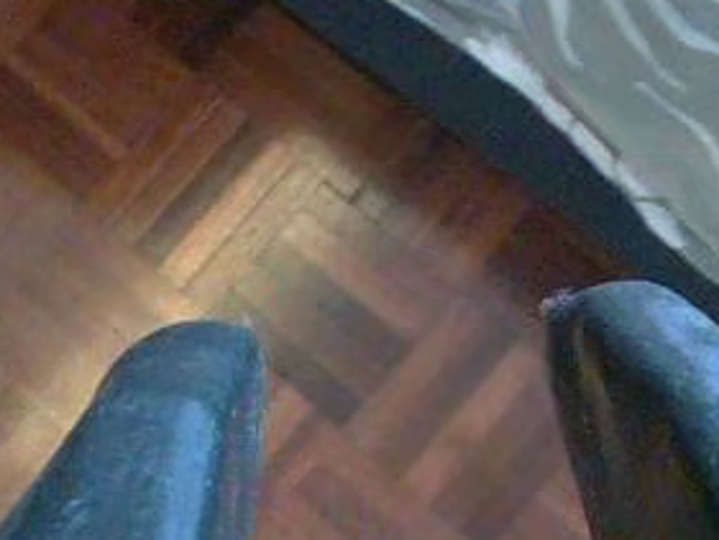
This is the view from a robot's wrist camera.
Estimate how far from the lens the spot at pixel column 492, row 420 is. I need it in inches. Close to 28 inches.
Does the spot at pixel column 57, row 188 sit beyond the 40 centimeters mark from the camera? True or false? true
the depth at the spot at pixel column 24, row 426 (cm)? Roughly 73 centimeters from the viewpoint.
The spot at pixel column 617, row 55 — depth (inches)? Looks like 16 inches.
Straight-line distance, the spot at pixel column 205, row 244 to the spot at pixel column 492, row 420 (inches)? 9 inches or so.
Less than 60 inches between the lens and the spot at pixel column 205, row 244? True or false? true
